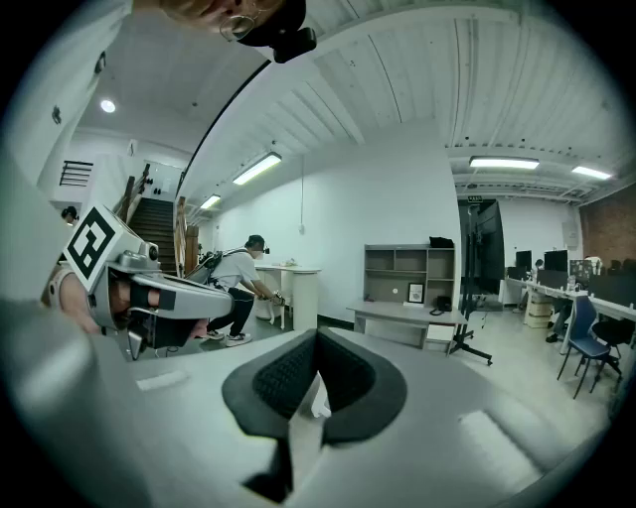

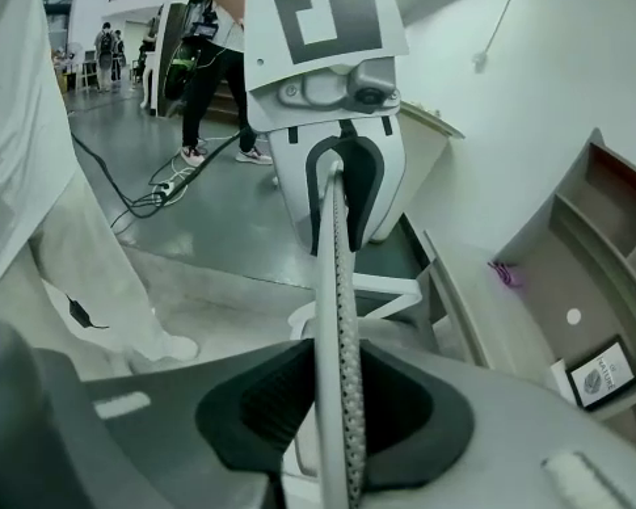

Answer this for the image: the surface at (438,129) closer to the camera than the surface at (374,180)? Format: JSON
{"value": false}

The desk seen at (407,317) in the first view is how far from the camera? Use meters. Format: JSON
{"value_m": 1.05}

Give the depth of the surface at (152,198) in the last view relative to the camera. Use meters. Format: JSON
{"value_m": 0.88}

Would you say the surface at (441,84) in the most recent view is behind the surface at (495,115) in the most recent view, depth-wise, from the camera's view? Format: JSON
{"value": true}

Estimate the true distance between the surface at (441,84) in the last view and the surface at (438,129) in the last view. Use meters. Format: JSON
{"value_m": 1.02}

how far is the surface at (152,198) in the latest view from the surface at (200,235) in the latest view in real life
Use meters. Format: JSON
{"value_m": 0.41}

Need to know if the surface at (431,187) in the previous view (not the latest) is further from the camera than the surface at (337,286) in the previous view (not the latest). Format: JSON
{"value": false}

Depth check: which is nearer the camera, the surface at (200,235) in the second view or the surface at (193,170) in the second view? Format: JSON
{"value": "surface at (200,235) in the second view"}

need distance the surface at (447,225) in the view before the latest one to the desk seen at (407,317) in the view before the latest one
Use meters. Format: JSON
{"value_m": 0.98}

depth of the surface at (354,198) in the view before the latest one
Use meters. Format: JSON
{"value_m": 1.77}

